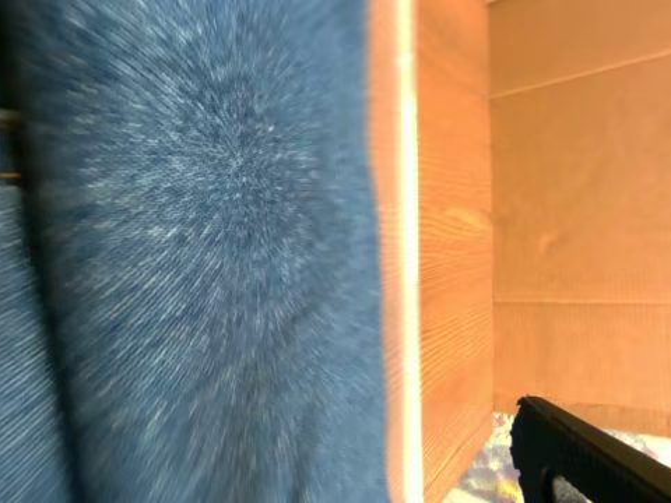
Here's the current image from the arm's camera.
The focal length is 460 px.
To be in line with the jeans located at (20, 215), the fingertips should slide 12.4 centimeters to the left.
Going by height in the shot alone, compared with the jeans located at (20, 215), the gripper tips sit lower.
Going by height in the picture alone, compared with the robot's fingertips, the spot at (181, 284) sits higher.
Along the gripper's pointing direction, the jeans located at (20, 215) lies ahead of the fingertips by 12.3 centimeters.
